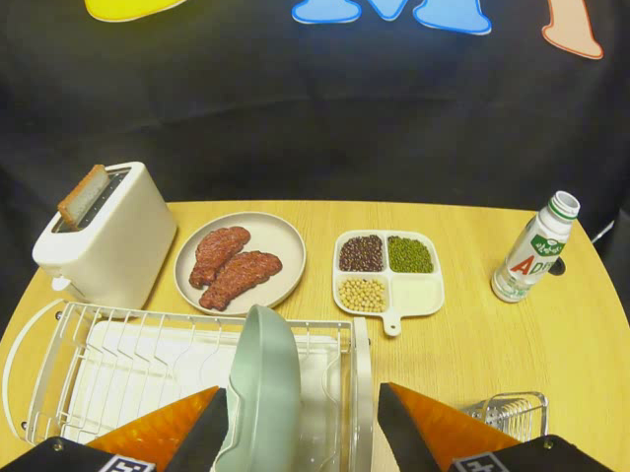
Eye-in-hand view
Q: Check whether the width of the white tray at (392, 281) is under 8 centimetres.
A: Nope.
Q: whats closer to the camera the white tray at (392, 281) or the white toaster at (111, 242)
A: The white toaster, by the look of it.
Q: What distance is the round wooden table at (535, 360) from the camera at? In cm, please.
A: 34 centimetres.
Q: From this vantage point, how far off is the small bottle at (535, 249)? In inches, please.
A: 13 inches or so.
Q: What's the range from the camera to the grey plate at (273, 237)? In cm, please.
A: 51 centimetres, roughly.
